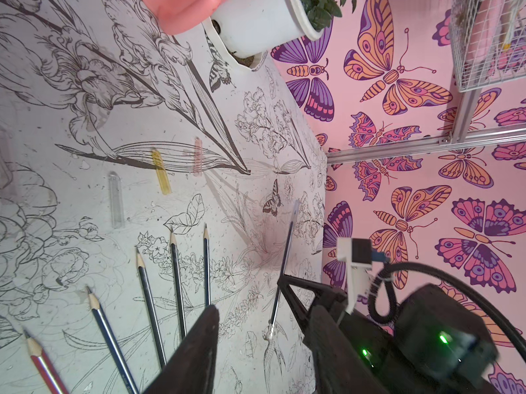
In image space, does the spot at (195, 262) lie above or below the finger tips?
above
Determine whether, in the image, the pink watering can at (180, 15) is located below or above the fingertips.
above
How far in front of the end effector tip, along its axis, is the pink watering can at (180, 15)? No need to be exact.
9 in
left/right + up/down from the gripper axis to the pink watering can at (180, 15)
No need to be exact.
4 in left / 5 in up
